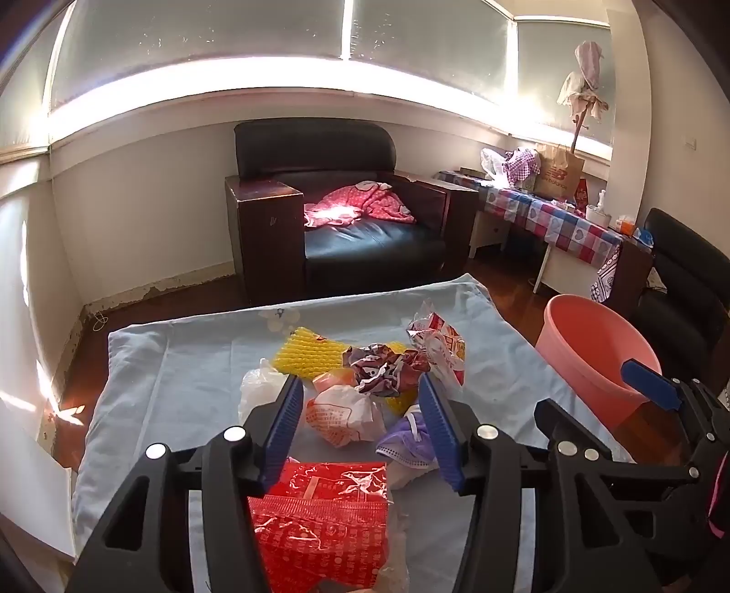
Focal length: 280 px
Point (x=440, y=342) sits twenty-seven centimetres from the camera.
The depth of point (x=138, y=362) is twenty-four centimetres.
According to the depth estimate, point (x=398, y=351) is twenty-nine centimetres from the camera.
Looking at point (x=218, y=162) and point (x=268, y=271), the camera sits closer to point (x=268, y=271).
